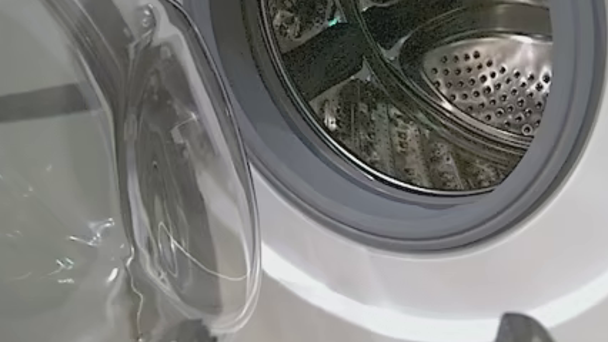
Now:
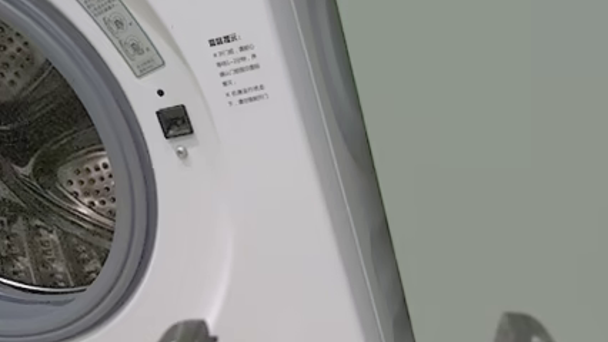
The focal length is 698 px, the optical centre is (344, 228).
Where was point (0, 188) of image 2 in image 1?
[366, 71]
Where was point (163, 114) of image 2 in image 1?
out of view
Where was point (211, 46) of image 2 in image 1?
out of view
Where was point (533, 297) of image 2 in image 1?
out of view
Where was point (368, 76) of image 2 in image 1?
out of view
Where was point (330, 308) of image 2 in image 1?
out of view
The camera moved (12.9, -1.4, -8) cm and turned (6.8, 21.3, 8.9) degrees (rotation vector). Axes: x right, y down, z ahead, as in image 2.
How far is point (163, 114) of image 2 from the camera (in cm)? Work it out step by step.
Match in image 1: out of view, so can't triangulate
Estimated depth ~ 51.0 cm
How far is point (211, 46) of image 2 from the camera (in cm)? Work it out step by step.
Match in image 1: out of view, so can't triangulate
Estimated depth ~ 46.3 cm
